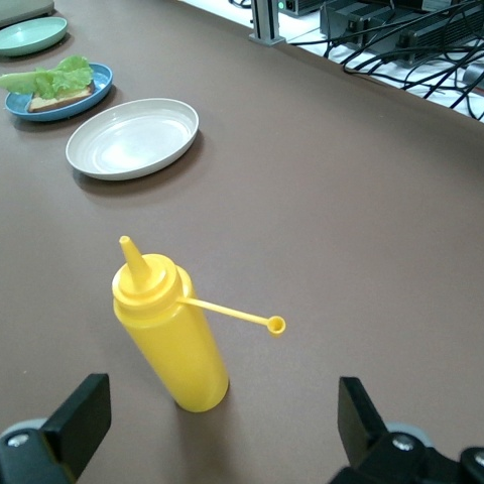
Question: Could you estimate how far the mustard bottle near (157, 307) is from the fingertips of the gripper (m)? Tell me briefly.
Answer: Measured at the fingertips, my distance to the mustard bottle near (157, 307) is 0.069 m.

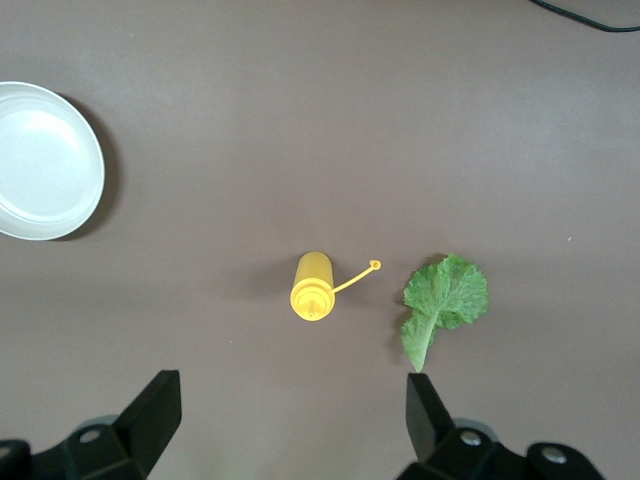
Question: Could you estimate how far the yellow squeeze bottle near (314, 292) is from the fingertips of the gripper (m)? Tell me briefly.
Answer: Measured at the fingertips, my distance to the yellow squeeze bottle near (314, 292) is 0.238 m.

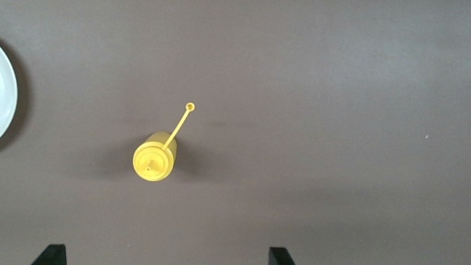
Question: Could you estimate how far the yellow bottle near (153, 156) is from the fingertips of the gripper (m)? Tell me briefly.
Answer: Measured at the fingertips, my distance to the yellow bottle near (153, 156) is 0.236 m.

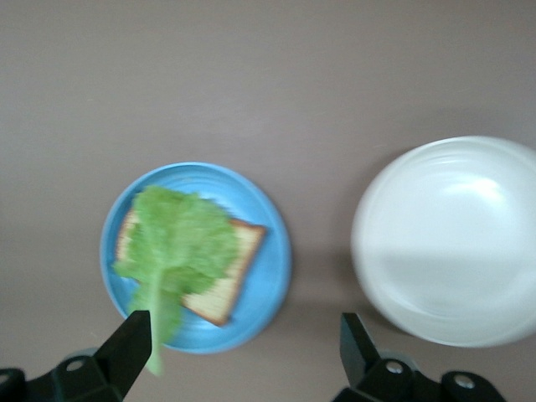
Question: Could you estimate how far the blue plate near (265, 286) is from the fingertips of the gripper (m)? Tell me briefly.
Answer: Measured at the fingertips, my distance to the blue plate near (265, 286) is 0.172 m.

